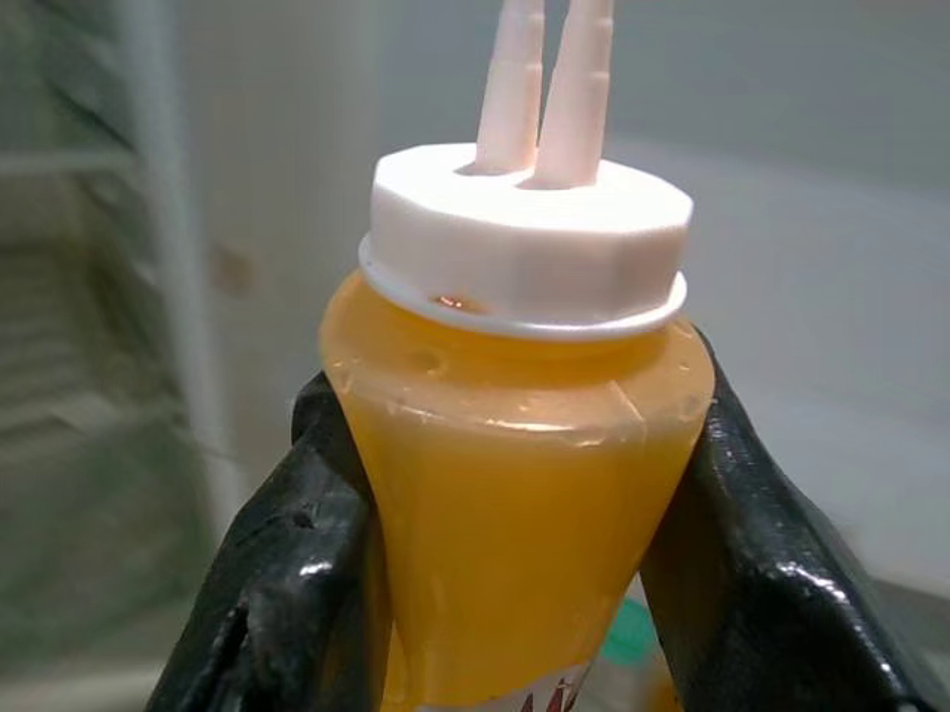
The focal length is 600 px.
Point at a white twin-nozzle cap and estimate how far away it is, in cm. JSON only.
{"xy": [512, 233], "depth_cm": 5.4}
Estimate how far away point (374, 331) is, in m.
0.063
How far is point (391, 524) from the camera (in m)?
0.063
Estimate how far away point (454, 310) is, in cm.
5.8
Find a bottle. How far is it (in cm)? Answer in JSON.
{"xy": [520, 370], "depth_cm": 5.8}
